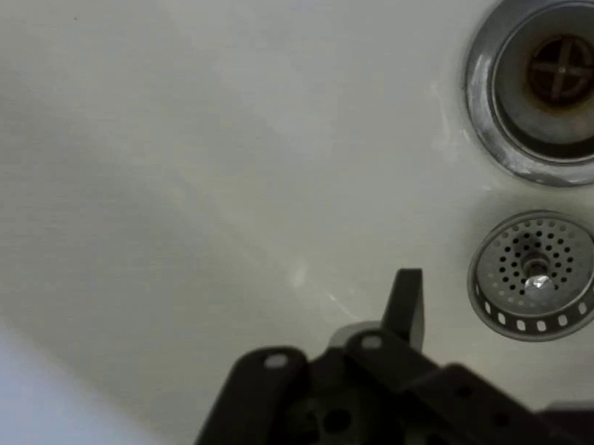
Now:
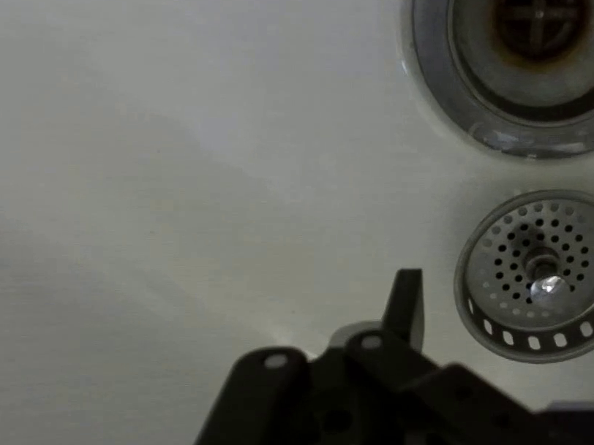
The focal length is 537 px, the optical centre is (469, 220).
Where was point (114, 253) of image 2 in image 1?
[207, 211]
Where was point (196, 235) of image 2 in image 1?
[272, 205]
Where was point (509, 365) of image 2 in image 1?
[500, 340]
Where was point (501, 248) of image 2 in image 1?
[507, 249]
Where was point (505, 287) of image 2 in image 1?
[505, 279]
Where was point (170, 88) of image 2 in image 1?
[276, 93]
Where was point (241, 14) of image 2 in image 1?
[340, 48]
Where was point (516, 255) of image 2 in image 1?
[517, 256]
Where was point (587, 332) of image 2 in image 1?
[563, 323]
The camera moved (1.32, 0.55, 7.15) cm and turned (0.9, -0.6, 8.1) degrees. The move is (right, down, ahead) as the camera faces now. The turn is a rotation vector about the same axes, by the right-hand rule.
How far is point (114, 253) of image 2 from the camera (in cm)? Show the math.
In image 1: (207, 211)
Lens distortion: small
Corrected for the turn = (207, 211) rotated by (-0.9, 0.6, -8.1) degrees = (216, 256)
Parallax in x = 216 - 114 = 102 px
Pixels from centre = 216 - 469 = -253 px
Depth = (focal length * move right - pixels from centre * move ahead) / parallax = (537 * 1.32 - (-253) * 7.15) / 102 = (708.84 - (-1808.95)) / 102 = 2517.79 / 102 = 24.7 cm
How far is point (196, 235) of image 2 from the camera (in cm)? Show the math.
In image 1: (272, 205)
Lens distortion: small
Corrected for the turn = (272, 205) rotated by (-0.9, 0.6, -8.1) degrees = (279, 241)
Parallax in x = 279 - 196 = 83 px
Pixels from centre = 279 - 469 = -190 px
Depth = (focal length * move right - pixels from centre * move ahead) / parallax = (537 * 1.32 - (-190) * 7.15) / 83 = (708.84 - (-1358.5)) / 83 = 2067.34 / 83 = 24.9 cm
